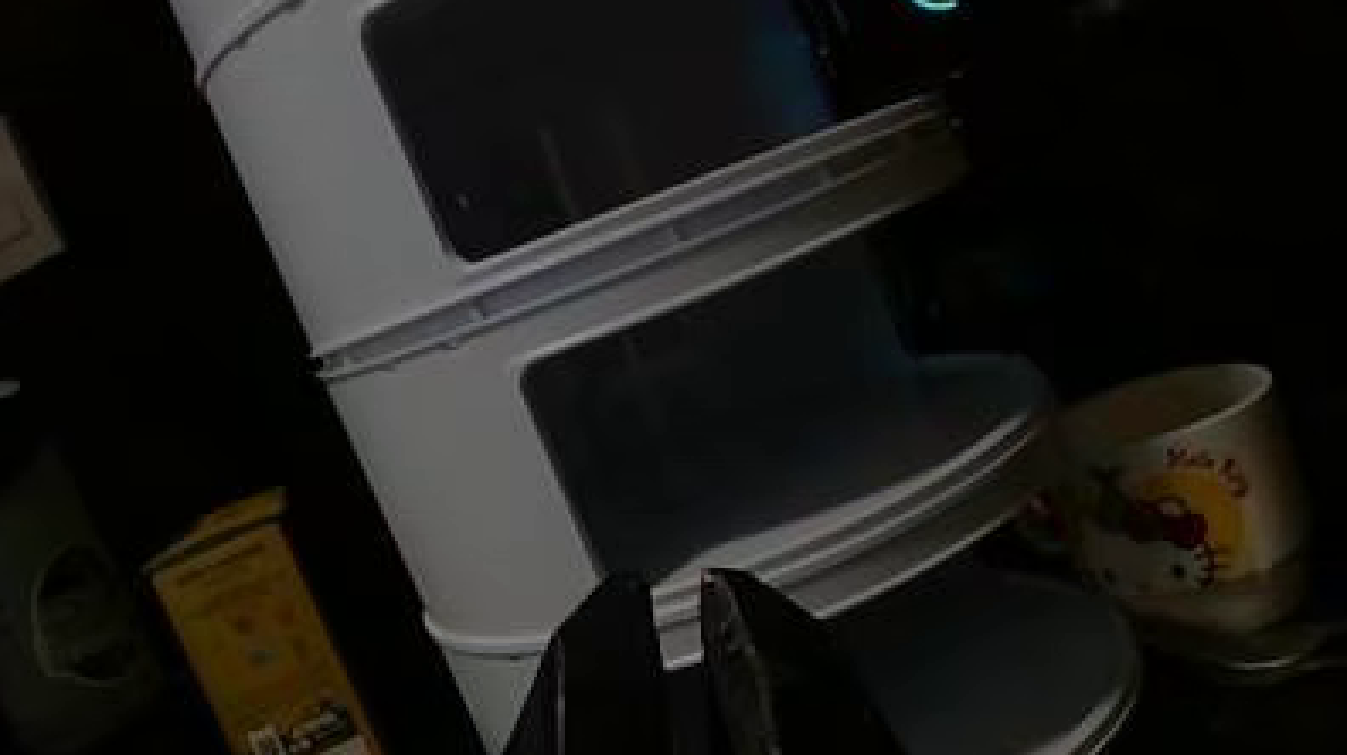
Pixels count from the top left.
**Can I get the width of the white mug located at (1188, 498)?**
7.7 cm

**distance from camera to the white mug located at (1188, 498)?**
47.9 cm or so.

